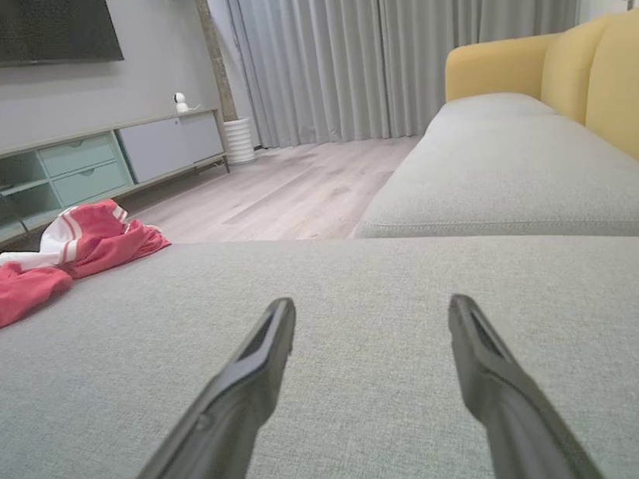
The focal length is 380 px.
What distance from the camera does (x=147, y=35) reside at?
9.772 feet

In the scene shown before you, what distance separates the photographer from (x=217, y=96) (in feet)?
11.93

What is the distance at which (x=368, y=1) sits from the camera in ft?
11.23

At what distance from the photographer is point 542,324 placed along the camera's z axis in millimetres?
252

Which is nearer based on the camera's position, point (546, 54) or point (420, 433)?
point (420, 433)

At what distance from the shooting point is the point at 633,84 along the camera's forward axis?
0.86 m

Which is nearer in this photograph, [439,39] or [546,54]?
[546,54]

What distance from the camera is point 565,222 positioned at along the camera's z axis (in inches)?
20.87

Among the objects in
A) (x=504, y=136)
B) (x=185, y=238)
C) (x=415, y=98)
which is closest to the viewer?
(x=504, y=136)

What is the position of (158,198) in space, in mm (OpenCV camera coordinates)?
(-1084, -266, 2767)

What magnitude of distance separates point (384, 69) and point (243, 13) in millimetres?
1445

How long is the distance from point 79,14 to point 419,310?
2.91 metres

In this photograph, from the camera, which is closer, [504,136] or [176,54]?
[504,136]

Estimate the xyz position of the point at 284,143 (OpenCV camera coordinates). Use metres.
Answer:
(-0.353, -1.006, 4.224)

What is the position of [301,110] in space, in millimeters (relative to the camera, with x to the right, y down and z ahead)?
(-164, -1289, 4018)

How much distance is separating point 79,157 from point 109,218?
6.219 feet

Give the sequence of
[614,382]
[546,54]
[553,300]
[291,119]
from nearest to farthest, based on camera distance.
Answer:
[614,382]
[553,300]
[546,54]
[291,119]

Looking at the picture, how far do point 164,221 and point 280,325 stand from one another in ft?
7.41

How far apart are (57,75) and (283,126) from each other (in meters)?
2.09

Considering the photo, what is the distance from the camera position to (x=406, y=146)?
3139mm

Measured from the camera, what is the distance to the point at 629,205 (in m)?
0.52

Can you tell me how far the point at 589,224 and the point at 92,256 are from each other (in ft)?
2.28

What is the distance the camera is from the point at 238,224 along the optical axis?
1.94m
